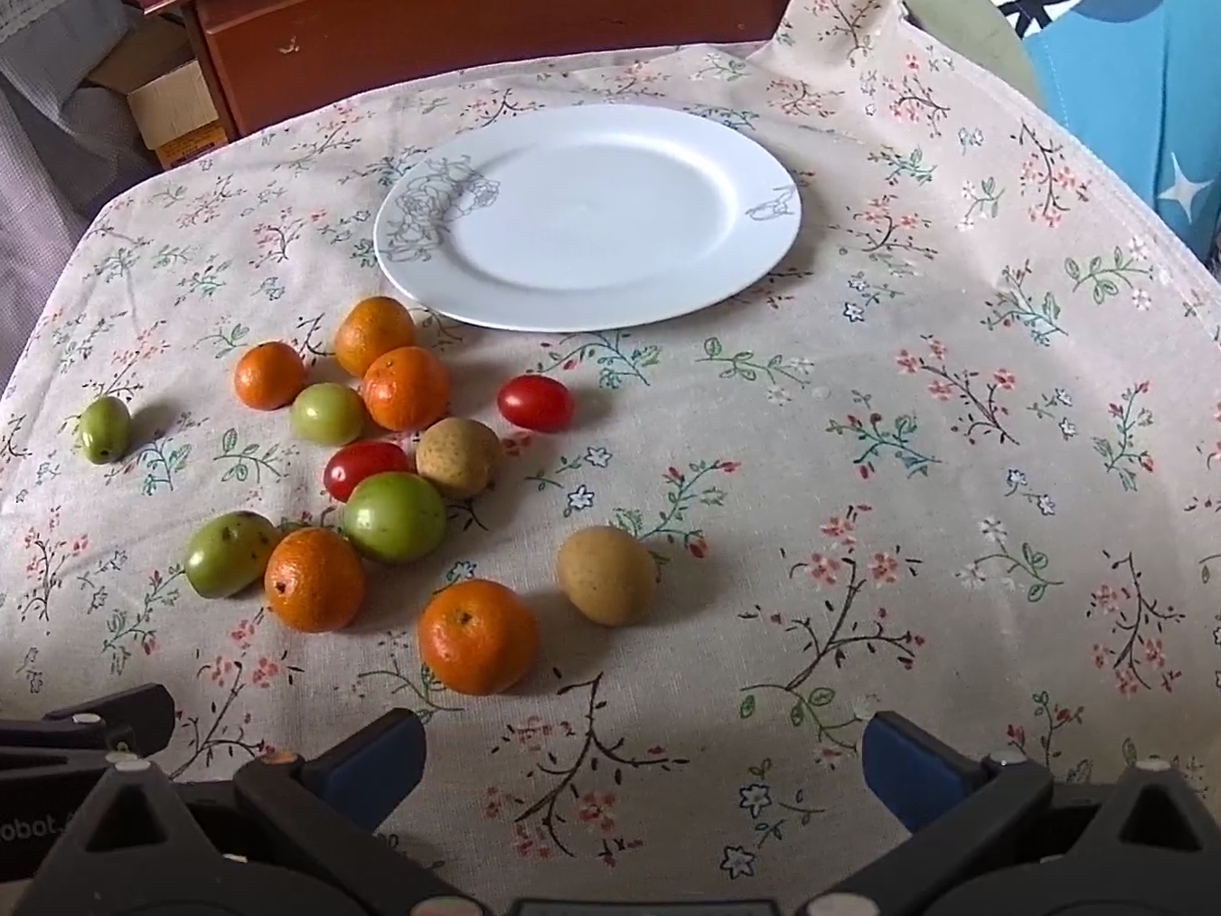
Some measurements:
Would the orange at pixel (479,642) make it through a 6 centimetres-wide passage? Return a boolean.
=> True
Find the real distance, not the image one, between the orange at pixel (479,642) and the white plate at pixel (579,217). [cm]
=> About 22.3 centimetres.
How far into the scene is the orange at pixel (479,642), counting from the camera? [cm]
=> About 17.6 centimetres.
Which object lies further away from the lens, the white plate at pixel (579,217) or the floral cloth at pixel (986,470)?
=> The white plate.
